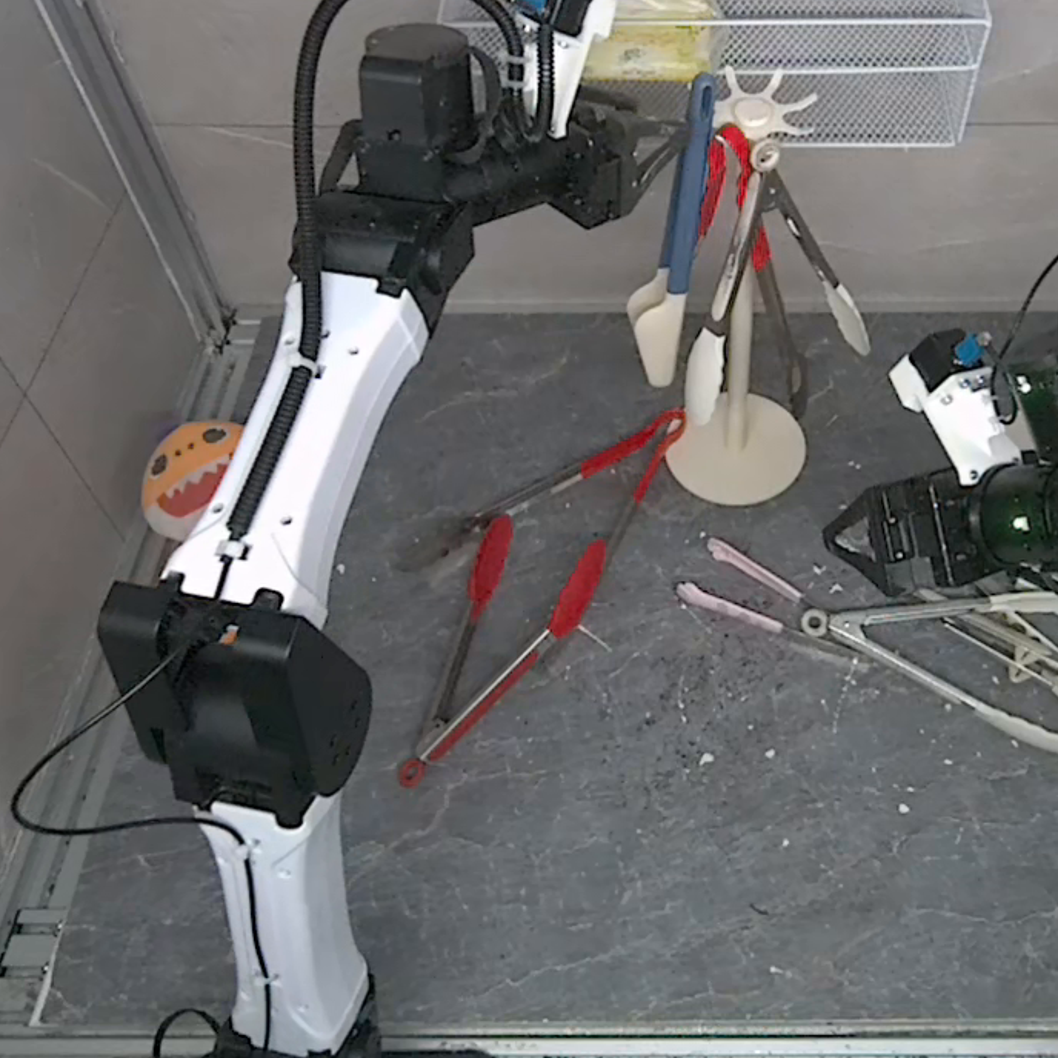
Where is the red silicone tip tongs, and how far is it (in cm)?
(580, 589), 94.7 cm
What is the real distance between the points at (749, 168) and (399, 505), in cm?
50.4
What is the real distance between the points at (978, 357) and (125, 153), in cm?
84.5
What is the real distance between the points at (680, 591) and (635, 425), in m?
0.204
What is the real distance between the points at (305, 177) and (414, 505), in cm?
54.2
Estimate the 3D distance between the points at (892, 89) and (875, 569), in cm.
51.7
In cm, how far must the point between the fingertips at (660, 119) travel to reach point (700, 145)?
3.7
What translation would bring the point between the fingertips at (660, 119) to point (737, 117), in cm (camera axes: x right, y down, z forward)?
5.4, -0.6, 2.1
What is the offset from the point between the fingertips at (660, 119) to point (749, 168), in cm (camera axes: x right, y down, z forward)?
6.2, 3.2, 0.8
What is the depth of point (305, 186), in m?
0.578
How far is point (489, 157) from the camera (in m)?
0.670
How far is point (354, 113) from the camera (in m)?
1.079
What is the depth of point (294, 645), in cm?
48.4
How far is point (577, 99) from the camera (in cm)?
68.3
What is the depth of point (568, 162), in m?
0.701
